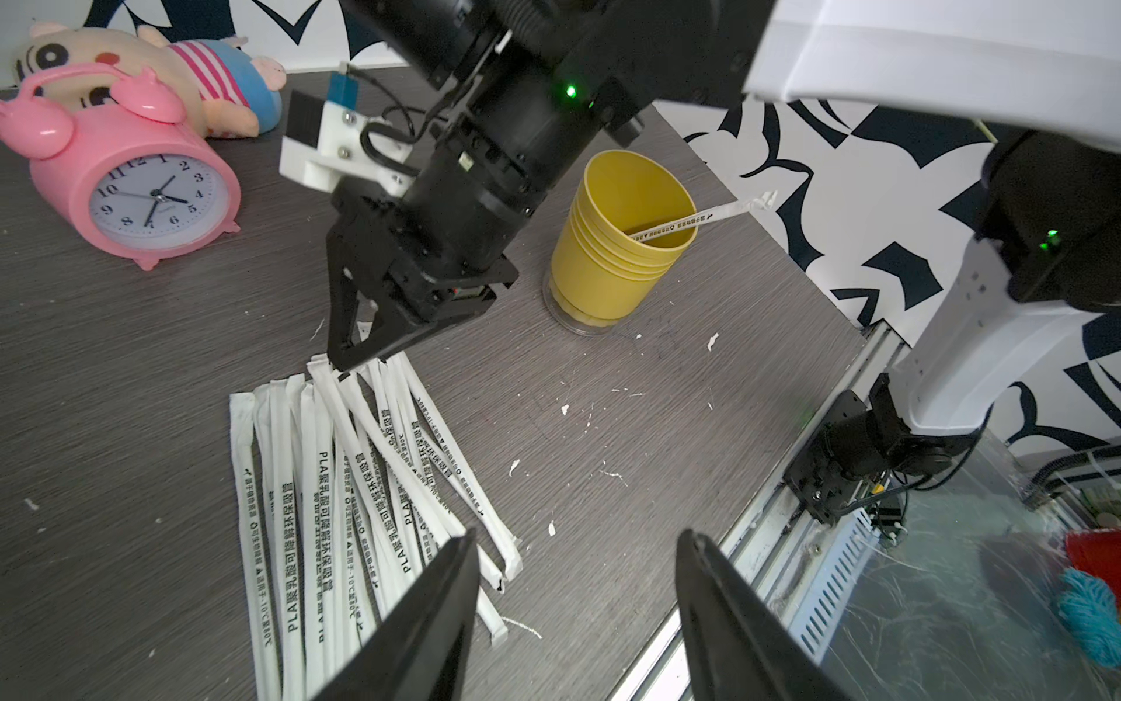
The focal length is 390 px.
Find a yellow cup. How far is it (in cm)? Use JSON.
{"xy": [605, 271], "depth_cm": 36.0}
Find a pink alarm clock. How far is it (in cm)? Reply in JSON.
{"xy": [134, 179], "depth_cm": 28.6}
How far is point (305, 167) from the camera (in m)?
0.207
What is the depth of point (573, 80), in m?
0.149
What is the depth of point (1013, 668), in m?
0.440
